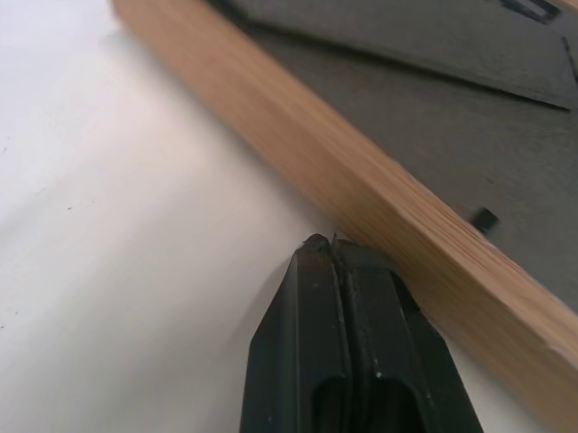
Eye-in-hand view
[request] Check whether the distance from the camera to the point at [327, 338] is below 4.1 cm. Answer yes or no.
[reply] no
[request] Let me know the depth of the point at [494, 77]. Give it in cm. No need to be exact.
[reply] 12 cm
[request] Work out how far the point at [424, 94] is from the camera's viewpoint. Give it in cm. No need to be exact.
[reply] 10 cm
